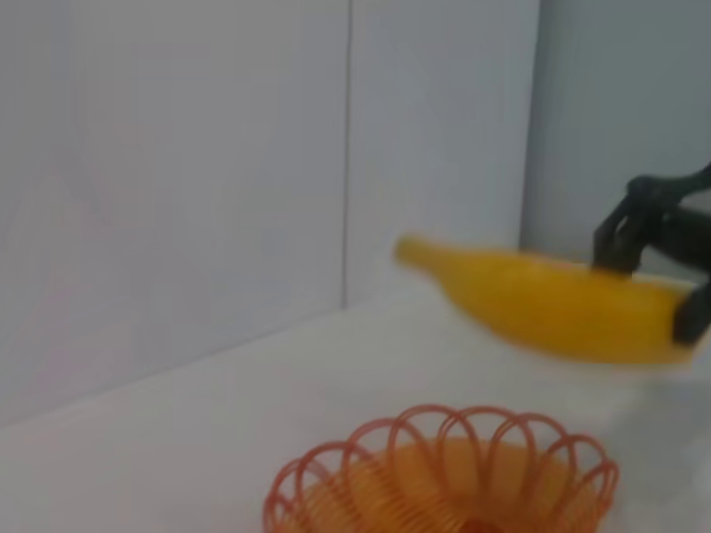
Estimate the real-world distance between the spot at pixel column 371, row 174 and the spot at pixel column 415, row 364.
Around 20.9 centimeters, point to point.
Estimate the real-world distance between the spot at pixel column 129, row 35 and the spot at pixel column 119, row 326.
Around 19.6 centimeters, point to point.
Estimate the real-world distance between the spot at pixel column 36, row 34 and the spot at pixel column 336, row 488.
Around 31.1 centimeters, point to point.
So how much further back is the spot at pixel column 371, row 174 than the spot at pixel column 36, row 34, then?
My estimate is 28.0 centimeters.
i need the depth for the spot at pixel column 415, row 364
60.7 centimeters or so.
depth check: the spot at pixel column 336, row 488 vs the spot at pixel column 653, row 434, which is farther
The spot at pixel column 653, row 434.
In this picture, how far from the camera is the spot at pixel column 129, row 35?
About 49.9 centimeters.
